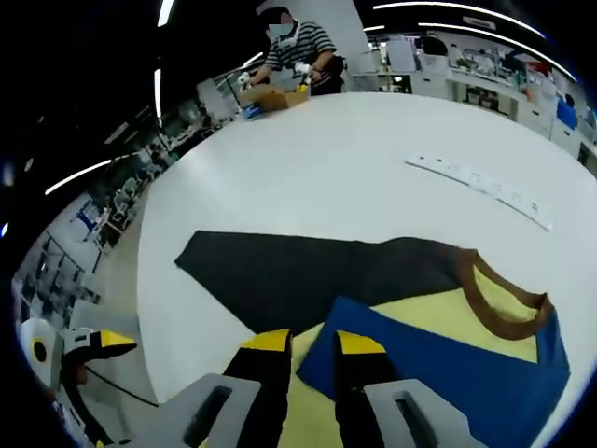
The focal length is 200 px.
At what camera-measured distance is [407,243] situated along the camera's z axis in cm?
20.1

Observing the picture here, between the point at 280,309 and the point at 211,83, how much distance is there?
580.7 cm

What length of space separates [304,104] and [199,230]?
0.93m

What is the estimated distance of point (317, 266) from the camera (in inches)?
8.94

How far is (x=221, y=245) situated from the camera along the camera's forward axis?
12.21 inches

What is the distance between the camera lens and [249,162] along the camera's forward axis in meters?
0.51

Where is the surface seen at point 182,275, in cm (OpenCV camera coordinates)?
(-22.6, 6.3, 29.8)

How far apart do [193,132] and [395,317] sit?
5.08 m

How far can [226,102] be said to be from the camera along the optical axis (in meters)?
3.95

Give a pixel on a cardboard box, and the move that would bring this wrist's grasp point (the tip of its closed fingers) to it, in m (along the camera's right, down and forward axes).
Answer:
(270, 95), offset (-0.230, -0.869, 0.751)

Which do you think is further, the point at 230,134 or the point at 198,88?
the point at 198,88

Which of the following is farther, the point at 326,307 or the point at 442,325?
the point at 326,307

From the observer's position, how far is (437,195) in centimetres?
23.7

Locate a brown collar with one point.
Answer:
(500, 298)

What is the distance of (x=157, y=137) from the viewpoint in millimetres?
3360

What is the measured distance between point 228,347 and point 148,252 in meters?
0.42

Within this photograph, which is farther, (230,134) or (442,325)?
(230,134)

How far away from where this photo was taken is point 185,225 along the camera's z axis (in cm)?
41.3

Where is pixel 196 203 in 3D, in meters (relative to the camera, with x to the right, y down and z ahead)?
(-0.303, -0.099, 0.465)
